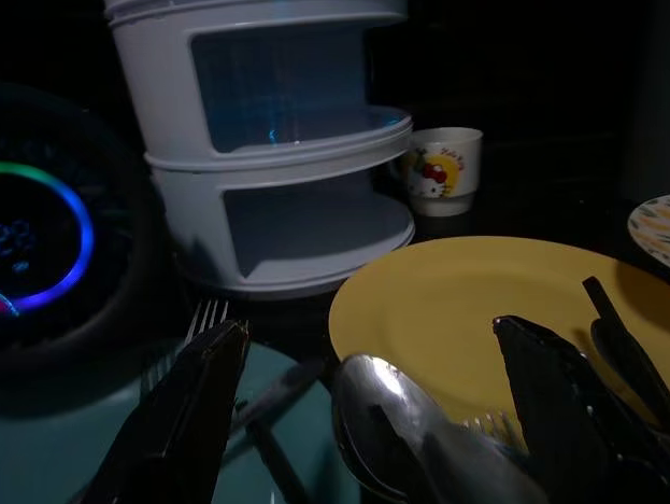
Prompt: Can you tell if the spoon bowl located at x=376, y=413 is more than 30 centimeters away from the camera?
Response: Nope.

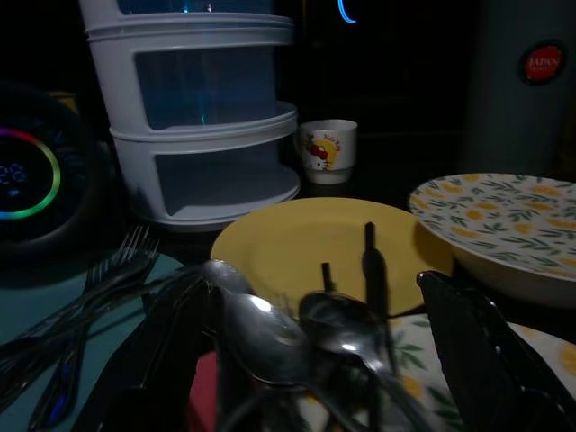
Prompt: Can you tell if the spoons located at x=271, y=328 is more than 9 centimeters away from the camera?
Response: Yep.

